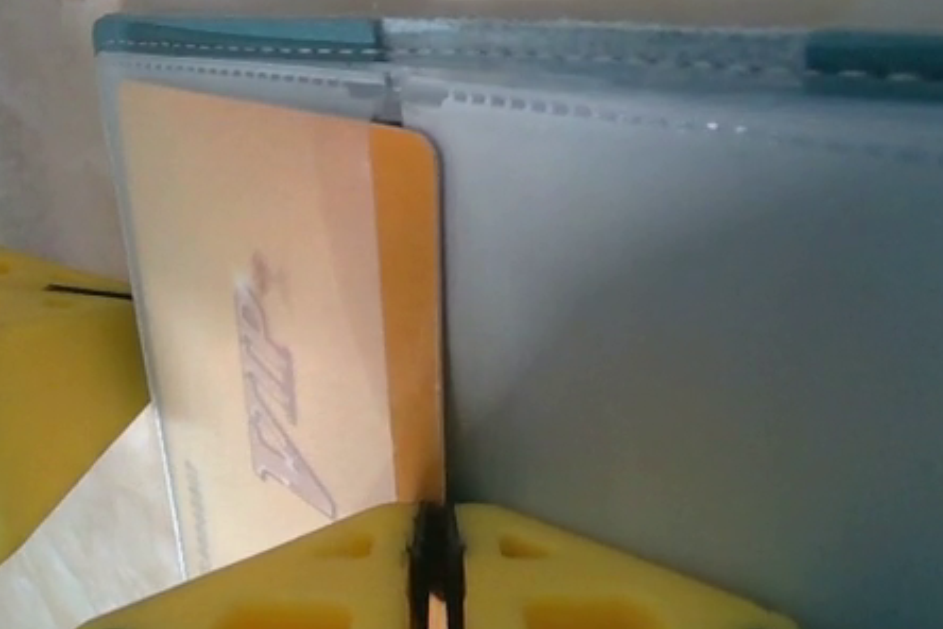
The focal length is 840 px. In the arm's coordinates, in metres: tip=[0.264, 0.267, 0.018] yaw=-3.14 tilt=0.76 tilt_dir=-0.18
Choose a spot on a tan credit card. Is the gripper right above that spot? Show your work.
Tan credit card: pixel (285, 224)
Going straight down, the gripper lands at: (460, 528)
Error right in the picture ~ -0.022 m
Error up in the picture ~ 0.033 m
Picture right, in the arm's axes = (cos(yaw), sin(yaw)) = (cos(-3.14), sin(-3.14)) = (-1.000, -0.002)
Picture up, in the arm's axes = (-sin(yaw), cos(yaw)) = (0.002, -1.000)
Move = error right * picture right + error up * picture up = -0.022 * (-1.000, -0.002) + 0.033 * (0.002, -1.000) = (0.022, -0.033) m
Target = tip + move = (0.264, 0.267) + (0.022, -0.033) = (0.286, 0.234) m
Length of the move = sqrt(0.022**2 + (-0.033)**2) = 0.040 m
Lined up (within 0.02 m)? 0.040 >= 0.02, so no
